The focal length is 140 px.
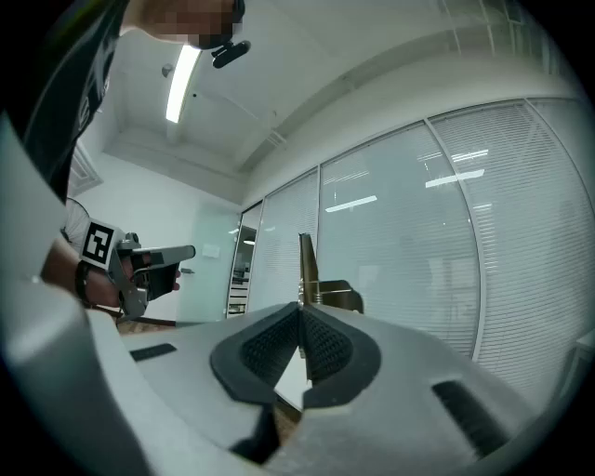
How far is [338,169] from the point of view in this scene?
4.174 ft

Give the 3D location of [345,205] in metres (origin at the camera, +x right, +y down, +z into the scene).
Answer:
(0.393, -0.252, 1.124)

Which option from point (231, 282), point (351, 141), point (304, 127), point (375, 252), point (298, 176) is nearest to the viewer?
point (375, 252)

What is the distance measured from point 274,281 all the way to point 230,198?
227.4 centimetres

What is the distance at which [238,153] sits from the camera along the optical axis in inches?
108.04

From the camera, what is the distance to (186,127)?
1934 mm

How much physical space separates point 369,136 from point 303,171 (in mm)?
835

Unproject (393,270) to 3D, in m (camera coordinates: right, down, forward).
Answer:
(0.586, 0.209, 0.753)

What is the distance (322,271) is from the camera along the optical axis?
3.679ft

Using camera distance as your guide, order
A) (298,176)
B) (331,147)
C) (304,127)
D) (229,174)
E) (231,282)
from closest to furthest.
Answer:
(331,147), (298,176), (304,127), (231,282), (229,174)

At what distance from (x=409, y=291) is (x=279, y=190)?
189.4cm

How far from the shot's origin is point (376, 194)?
948 mm

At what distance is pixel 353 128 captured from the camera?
125.0cm

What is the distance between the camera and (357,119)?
123.5 cm

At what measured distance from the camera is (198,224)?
2.311m

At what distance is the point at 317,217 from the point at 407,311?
1.015 m

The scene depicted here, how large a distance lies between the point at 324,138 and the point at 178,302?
11.088ft

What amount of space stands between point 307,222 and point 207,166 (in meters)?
2.768

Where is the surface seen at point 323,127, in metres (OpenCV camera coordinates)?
(0.354, -1.488, 1.632)

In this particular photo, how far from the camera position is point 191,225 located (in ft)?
7.263

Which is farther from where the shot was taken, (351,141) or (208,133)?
(208,133)

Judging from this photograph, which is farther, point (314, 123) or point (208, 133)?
point (208, 133)

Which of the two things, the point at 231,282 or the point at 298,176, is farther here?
the point at 231,282
